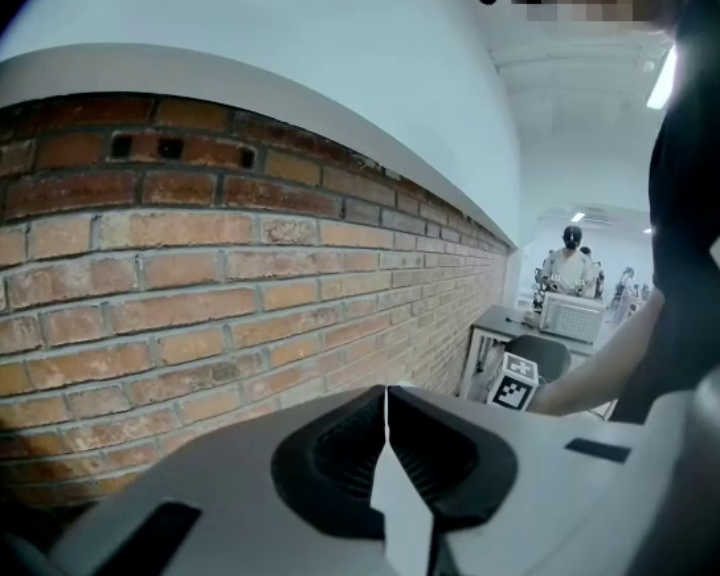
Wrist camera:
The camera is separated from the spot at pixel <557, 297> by 98.7 centimetres.
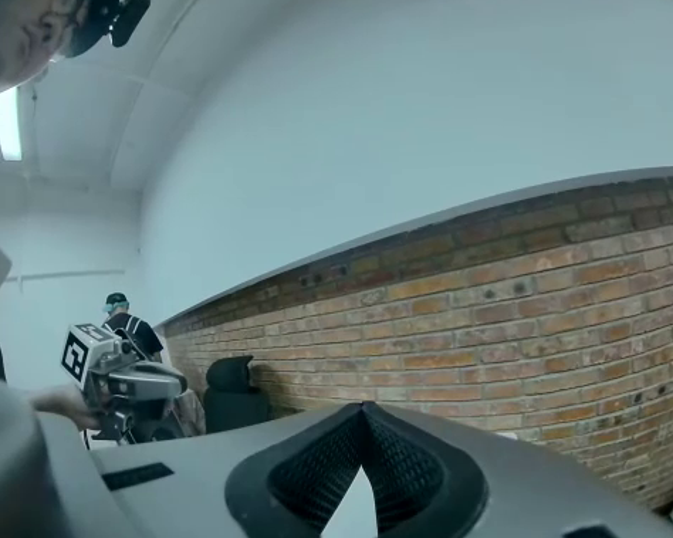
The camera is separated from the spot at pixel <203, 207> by 111.9 centimetres.
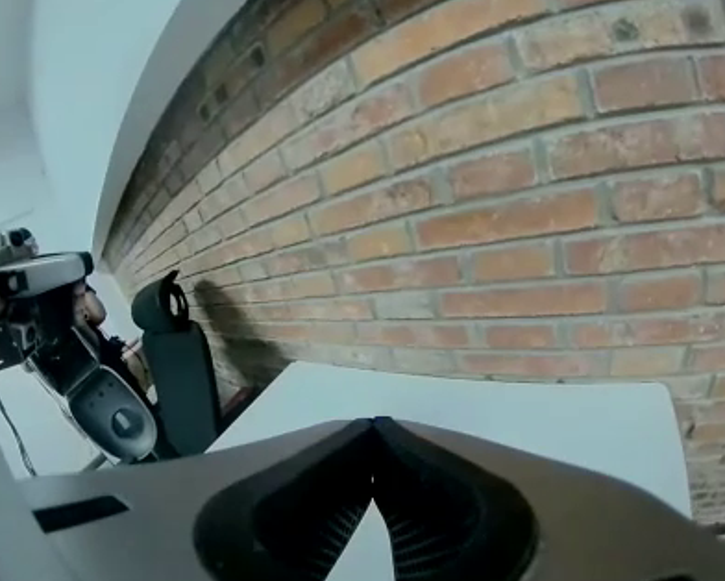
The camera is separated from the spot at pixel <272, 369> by 90.6 centimetres.
